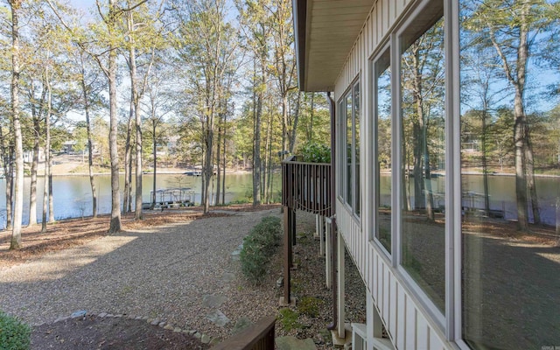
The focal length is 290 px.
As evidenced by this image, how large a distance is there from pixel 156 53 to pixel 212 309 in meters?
13.8

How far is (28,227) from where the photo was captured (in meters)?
14.6

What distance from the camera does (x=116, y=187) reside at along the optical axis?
1121 centimetres

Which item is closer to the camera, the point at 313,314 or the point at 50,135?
the point at 313,314

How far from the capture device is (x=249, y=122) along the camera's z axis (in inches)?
792

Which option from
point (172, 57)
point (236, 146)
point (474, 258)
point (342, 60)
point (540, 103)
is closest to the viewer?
point (540, 103)

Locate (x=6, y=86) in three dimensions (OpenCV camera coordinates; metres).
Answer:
(-11.42, -3.71, 11.91)

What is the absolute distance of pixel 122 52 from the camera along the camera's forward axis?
10.8m

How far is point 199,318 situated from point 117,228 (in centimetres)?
747

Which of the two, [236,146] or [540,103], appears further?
[236,146]

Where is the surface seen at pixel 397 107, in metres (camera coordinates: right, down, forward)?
(0.78, -0.45, 1.89)

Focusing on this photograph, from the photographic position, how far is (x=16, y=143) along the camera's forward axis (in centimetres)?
888

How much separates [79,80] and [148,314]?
40.5ft

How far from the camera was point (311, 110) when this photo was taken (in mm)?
16844

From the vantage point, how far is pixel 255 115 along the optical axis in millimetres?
18719

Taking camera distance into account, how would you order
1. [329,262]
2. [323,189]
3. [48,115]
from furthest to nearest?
[48,115] → [329,262] → [323,189]

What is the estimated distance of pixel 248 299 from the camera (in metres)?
5.99

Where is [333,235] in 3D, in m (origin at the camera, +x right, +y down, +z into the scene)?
(1.00, 1.13, 5.28)

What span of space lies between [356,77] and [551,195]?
8.81 ft

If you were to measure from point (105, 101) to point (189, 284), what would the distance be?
1359cm

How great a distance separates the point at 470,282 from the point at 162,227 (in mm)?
12152

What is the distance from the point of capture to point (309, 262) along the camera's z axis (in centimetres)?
828

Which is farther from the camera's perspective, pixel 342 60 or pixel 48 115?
pixel 48 115
